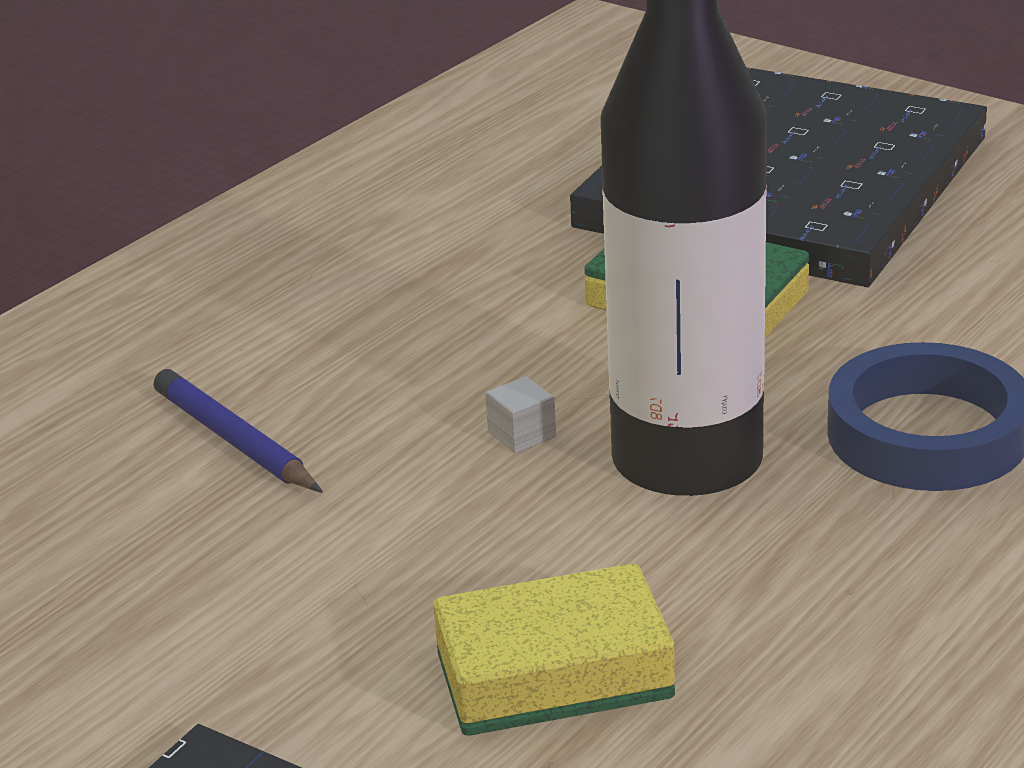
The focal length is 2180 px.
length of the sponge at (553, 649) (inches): 3.8
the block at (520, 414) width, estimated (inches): 1.5
